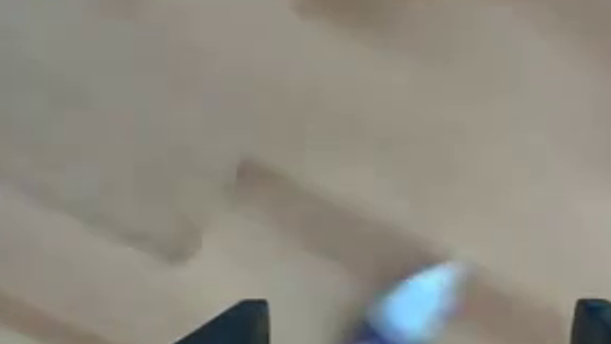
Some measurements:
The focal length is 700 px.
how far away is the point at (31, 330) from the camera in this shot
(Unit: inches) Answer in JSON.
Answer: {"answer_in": 8.8}
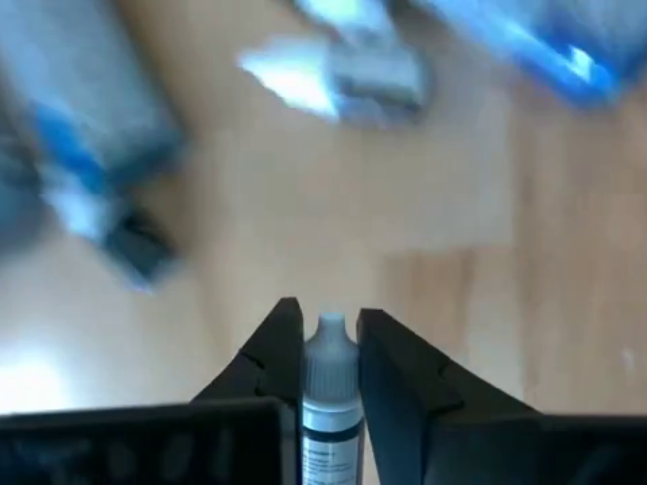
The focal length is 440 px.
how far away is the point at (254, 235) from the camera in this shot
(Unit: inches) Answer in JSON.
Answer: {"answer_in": 6.0}
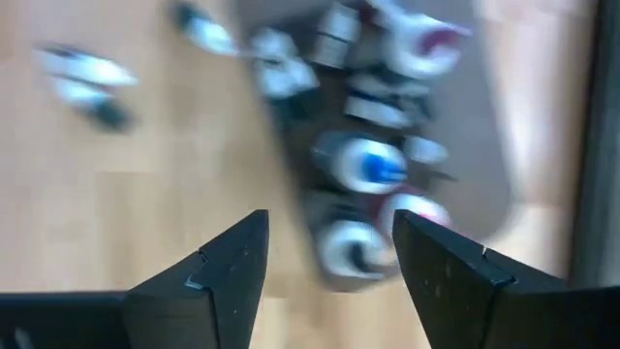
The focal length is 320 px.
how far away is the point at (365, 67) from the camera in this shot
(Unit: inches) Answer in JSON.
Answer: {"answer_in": 9.8}
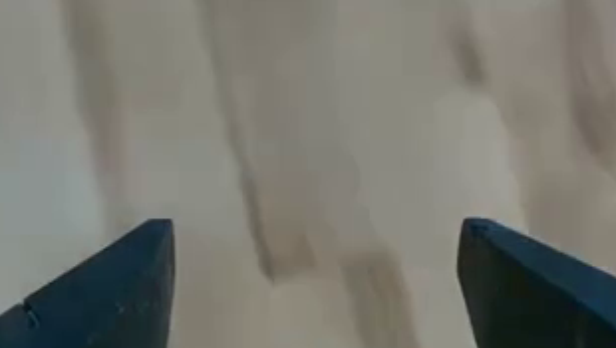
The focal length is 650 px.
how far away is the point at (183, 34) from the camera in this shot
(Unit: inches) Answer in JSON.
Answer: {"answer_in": 8.0}
